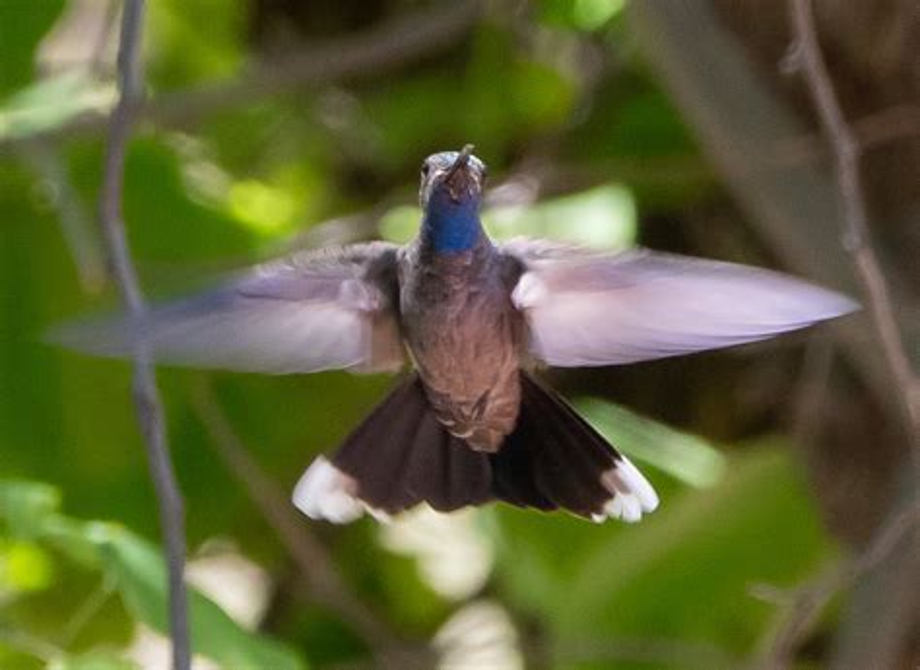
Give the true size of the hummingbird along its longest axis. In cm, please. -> 17.5 cm
